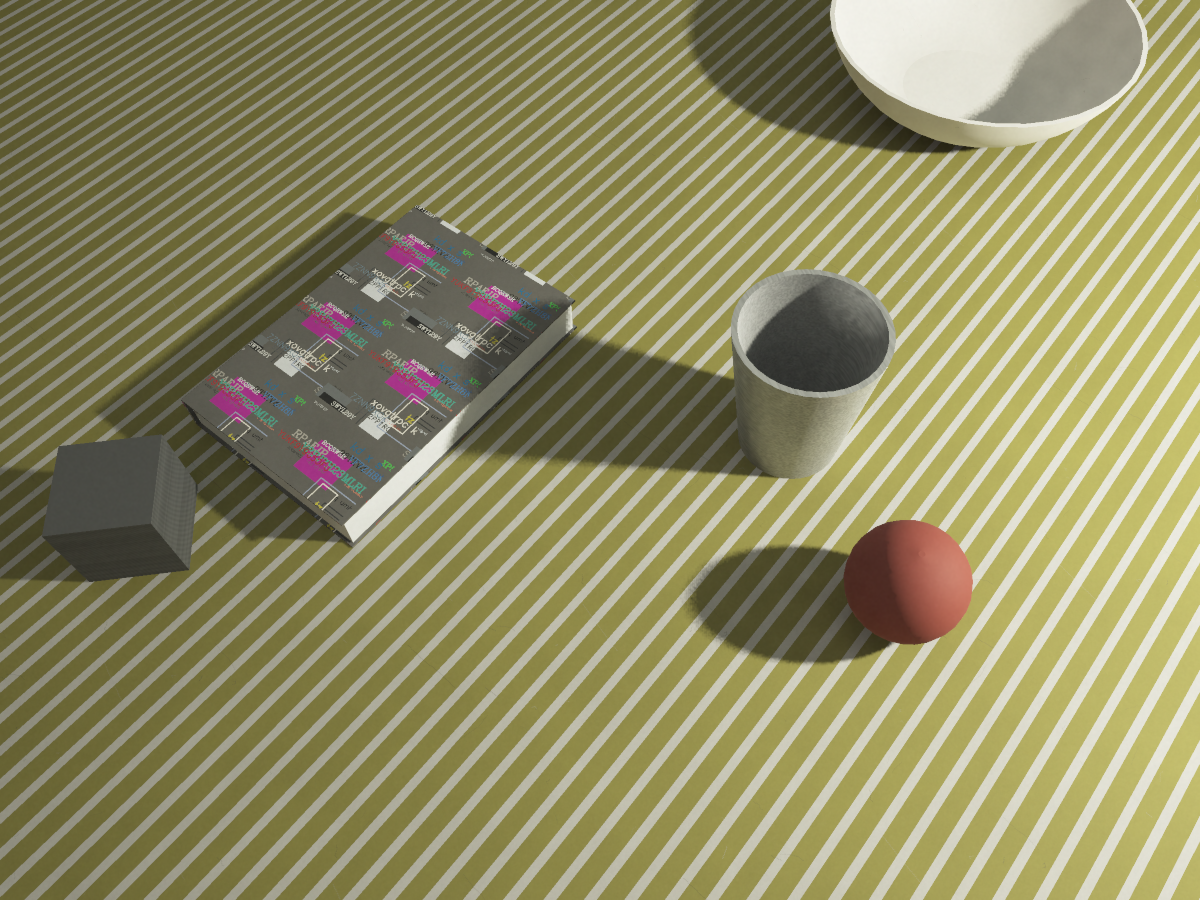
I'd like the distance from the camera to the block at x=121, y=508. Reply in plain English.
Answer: It's 482 mm away.
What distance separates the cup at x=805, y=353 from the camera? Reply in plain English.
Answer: 535 mm, roughly.
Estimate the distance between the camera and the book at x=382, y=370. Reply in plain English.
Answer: Around 552 mm.
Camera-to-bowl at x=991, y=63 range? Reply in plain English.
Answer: It's roughly 704 mm from the lens.
